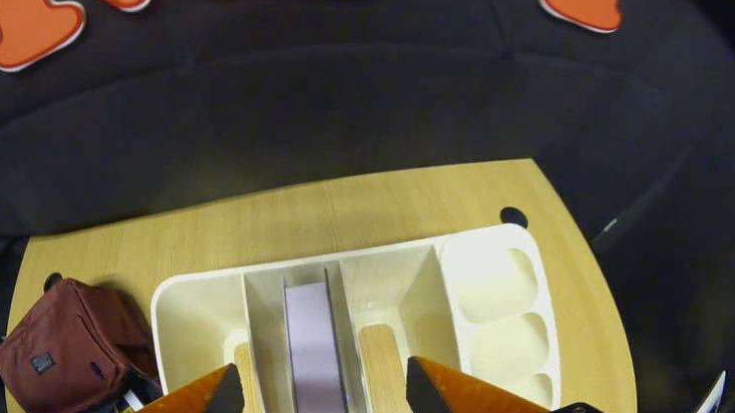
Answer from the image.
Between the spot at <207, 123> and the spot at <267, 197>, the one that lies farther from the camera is the spot at <267, 197>.
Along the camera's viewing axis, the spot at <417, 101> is 37 centimetres out.
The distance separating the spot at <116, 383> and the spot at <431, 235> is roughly 49 centimetres.
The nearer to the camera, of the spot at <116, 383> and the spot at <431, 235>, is the spot at <116, 383>.
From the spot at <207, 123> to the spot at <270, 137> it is 8 centimetres.
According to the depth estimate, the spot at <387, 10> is 24 centimetres from the camera.
